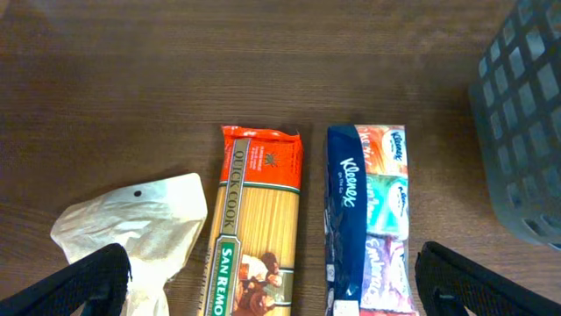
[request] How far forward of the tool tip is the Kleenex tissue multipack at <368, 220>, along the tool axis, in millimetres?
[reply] 115 mm
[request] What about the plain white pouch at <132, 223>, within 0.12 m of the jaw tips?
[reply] no
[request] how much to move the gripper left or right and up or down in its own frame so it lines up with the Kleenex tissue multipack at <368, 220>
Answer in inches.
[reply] right by 2.8 in, then down by 2.9 in
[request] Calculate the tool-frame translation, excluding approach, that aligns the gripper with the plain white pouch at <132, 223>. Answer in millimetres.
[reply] left by 146 mm, then down by 109 mm
